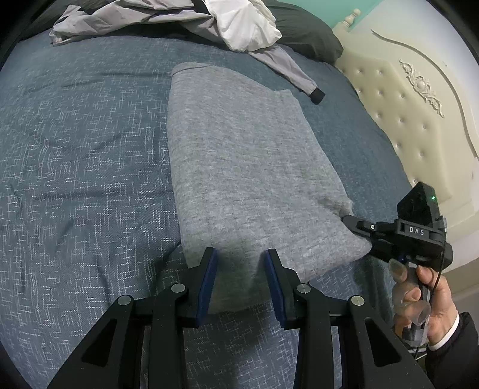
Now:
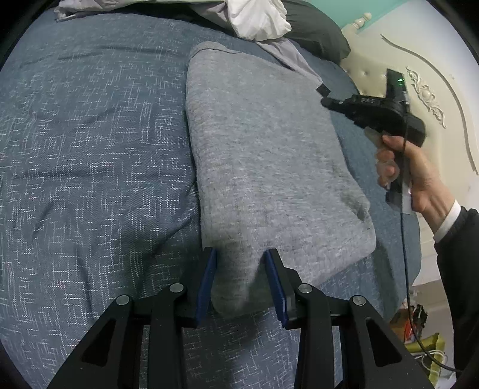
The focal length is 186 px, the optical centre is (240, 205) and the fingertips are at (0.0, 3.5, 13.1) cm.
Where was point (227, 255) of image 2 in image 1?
[227, 256]
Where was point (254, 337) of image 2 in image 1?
[258, 333]
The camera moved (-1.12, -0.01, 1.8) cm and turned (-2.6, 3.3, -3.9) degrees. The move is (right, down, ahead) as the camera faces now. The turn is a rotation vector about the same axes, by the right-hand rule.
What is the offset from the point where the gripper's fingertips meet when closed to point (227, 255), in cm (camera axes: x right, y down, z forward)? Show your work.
Same point in image 1: (227, 256)
Lens distortion: small
With the camera's turn undone = (227, 256) rotated by (2.6, -3.3, 3.9) degrees = (213, 246)
Shift in x = 213 - 227 = -14 px
Pixels from centre = 213 - 240 = -27 px
Depth = (focal length * move right - pixels from centre * move ahead) / shift = (186 * (-1.12) - (-27) * 1.8) / (-14) = (-208.32 - (-48.6)) / (-14) = -159.72 / (-14) = 11.4 cm
Right of the camera = (x - centre x) * depth / focal length = (227 - 240) * 11.4 / 186 = -0.8 cm
Down from the camera = (y - centre y) * depth / focal length = (255 - 205) * 11.4 / 186 = 3.1 cm
From the fingertips = (right, down, depth) - fingertips = (-0.8, 3.1, 11.4) - (0.0, 3.5, 13.1) = (-0.8, -0.4, -1.7) cm
Between the fingers? yes
